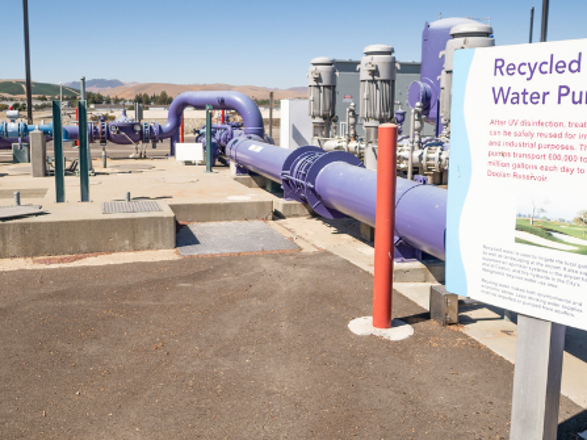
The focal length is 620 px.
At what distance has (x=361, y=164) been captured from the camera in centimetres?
955

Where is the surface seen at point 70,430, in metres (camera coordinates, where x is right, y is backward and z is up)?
(-1.39, -3.86, -1.31)

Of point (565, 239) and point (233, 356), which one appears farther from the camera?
point (233, 356)

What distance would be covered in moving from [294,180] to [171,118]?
12318 millimetres

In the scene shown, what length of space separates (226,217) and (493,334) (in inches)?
241

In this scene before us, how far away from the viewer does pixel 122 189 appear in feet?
41.9

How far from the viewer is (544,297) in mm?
2912

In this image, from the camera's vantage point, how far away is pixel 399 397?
429 centimetres

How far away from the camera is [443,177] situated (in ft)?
44.2

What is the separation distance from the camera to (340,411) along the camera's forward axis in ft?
13.4

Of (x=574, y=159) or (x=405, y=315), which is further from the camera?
(x=405, y=315)

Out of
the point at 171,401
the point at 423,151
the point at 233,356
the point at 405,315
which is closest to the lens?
the point at 171,401

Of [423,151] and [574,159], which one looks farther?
[423,151]

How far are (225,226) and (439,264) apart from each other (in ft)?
13.7

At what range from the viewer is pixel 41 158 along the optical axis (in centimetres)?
1532

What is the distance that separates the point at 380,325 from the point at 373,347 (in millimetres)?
451

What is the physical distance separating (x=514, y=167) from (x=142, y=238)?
250 inches

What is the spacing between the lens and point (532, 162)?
9.66ft

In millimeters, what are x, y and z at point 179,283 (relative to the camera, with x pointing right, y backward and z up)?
(-1298, -7020, -717)

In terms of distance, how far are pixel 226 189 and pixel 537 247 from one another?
10343 millimetres

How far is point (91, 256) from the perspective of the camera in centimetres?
821

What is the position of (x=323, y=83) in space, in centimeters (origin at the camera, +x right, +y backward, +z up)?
(71, -1445, 321)

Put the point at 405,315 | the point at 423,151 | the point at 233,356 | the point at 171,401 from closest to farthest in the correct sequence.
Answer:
the point at 171,401 → the point at 233,356 → the point at 405,315 → the point at 423,151
